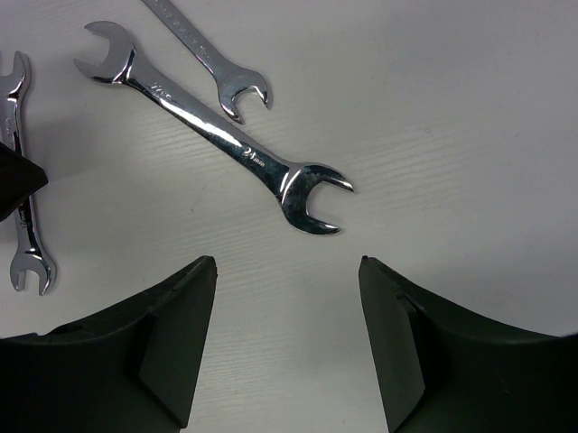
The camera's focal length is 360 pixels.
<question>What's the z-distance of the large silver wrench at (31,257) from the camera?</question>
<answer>26.0 centimetres.</answer>
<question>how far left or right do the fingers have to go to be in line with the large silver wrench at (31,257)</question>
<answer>18.9 centimetres to the left.</answer>
